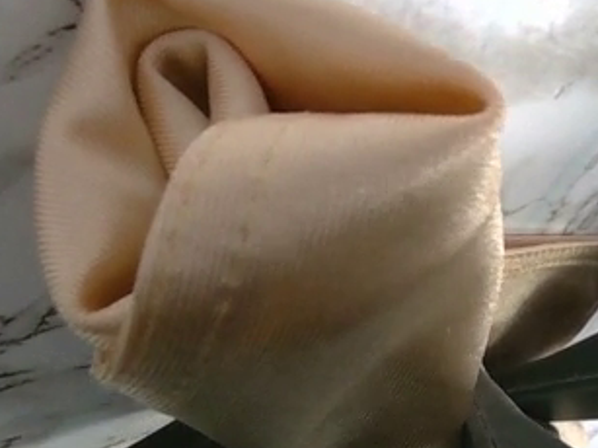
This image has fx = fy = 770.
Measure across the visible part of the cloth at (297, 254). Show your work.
Real size ~ 5.3 cm
Endpoints: (203, 433), (412, 37)
Apparent size = sqrt((412 - 203)**2 + (433 - 37)**2) = 448 px
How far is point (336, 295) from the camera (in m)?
0.083
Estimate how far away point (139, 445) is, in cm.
9.6
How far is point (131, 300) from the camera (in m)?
0.076
